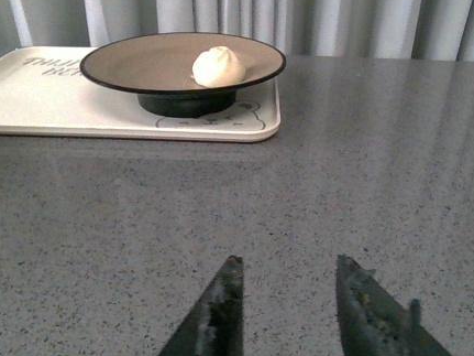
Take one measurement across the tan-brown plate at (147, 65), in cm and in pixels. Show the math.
Physical size ≈ 19.6 cm
Edge pixels: (84, 74), (277, 74)
Size in pixels = 277 − 84 = 193 px
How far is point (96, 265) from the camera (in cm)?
27.8
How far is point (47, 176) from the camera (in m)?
0.37
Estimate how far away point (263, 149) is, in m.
0.42
